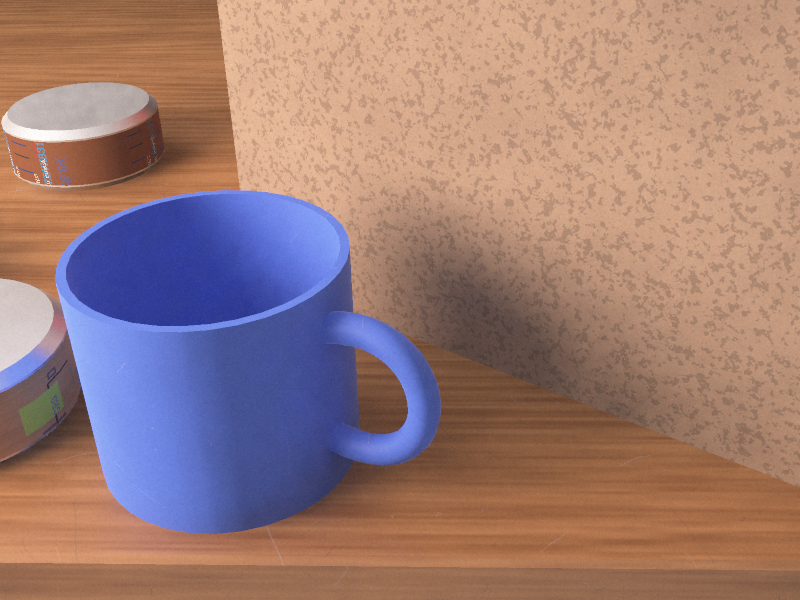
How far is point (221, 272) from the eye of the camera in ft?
1.137

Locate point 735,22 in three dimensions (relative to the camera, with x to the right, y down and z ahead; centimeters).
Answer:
(9.1, -7.5, 25.6)

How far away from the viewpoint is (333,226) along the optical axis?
12.11 inches

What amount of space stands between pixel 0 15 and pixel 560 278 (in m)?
0.690

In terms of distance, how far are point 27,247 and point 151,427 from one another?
0.224m

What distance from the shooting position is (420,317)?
38.0 cm

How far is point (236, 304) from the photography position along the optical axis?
1.163 feet

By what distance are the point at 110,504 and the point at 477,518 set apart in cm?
12.0

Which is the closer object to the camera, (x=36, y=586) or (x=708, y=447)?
(x=36, y=586)

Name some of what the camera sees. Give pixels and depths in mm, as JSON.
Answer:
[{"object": "mug", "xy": [233, 384], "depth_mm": 268}]

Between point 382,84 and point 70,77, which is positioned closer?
point 382,84

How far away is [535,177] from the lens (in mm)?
317

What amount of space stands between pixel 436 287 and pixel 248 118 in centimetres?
10.6

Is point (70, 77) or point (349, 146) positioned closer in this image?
point (349, 146)

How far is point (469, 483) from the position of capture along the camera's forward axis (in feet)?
1.029

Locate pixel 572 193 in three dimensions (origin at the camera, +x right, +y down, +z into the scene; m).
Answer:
(0.057, -0.035, 0.311)

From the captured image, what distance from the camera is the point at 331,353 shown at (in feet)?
0.946

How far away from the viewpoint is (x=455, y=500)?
30.7 centimetres
